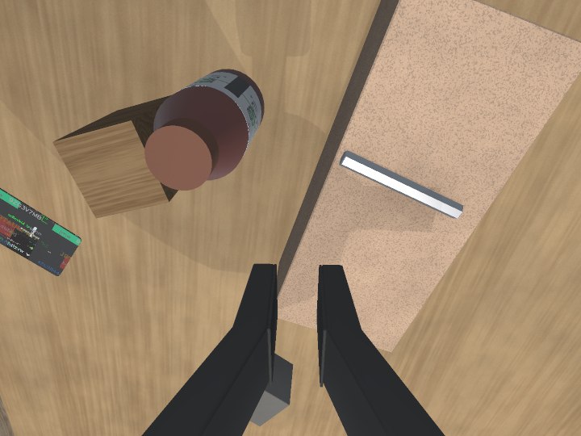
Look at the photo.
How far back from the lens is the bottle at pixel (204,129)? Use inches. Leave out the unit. 6.6
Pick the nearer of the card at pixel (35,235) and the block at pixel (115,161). block
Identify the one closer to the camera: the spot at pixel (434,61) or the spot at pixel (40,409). spot at pixel (434,61)
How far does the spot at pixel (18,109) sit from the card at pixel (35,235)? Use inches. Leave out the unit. 4.3
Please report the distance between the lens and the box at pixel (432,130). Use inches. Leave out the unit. 7.5
